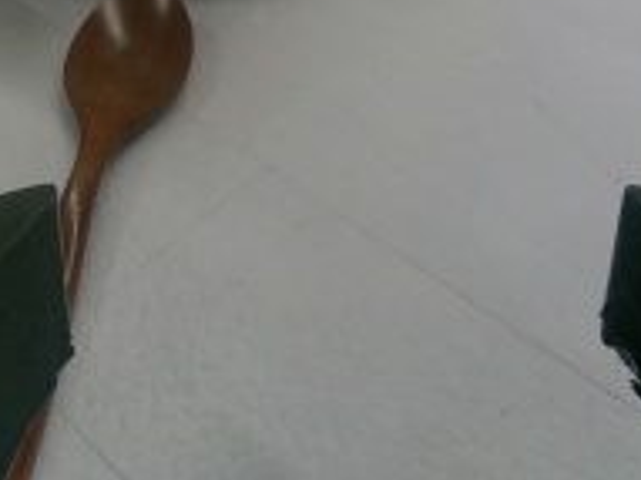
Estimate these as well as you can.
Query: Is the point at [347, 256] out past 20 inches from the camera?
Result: No.
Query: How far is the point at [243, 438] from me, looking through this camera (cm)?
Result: About 17.1 centimetres.
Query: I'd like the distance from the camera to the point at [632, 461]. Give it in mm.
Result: About 176 millimetres.
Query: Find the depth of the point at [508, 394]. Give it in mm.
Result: About 184 millimetres.
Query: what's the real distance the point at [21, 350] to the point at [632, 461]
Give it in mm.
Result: About 147 millimetres.
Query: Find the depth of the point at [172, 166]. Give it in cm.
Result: About 22.2 centimetres.
